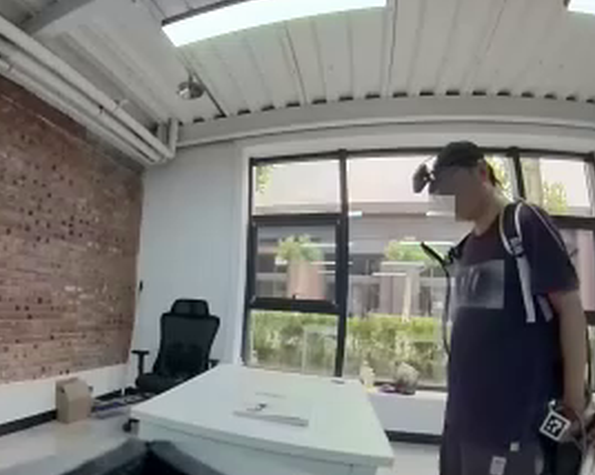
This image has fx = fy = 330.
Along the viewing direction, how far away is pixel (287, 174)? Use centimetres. 363.2 cm from the camera.
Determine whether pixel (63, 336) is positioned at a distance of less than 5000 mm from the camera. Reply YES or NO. YES
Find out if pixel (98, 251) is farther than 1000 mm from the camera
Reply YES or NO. YES
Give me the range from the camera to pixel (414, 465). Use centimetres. Somewhere near 231.3 cm.
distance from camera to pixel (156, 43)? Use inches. Estimated at 87.6 in.
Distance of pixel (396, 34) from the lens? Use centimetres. Maybe 242.5 cm.
